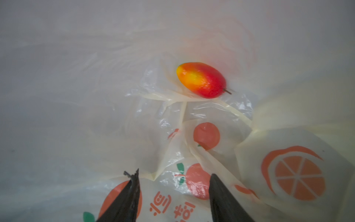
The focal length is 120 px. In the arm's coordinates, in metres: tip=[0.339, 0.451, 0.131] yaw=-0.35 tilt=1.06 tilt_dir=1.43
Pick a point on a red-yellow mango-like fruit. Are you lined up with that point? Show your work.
Red-yellow mango-like fruit: pixel (201, 79)
Spot straight below the gripper: (198, 186)
Offset right in the picture ≈ 0.025 m
Offset up in the picture ≈ 0.147 m
Picture right, in the arm's axes = (cos(yaw), sin(yaw)) = (cos(-0.35), sin(-0.35)) = (0.939, -0.343)
Picture up, in the arm's axes = (-sin(yaw), cos(yaw)) = (0.343, 0.939)
Move = offset right * picture right + offset up * picture up = 0.025 * (0.939, -0.343) + 0.147 * (0.343, 0.939) = (0.074, 0.129) m
Goal = tip + move = (0.339, 0.451) + (0.074, 0.129) = (0.413, 0.580) m
Distance to move = sqrt(0.074^2 + 0.129^2) = 0.149 m
Lined up (within 0.02 m)? 0.149 >= 0.02, so no
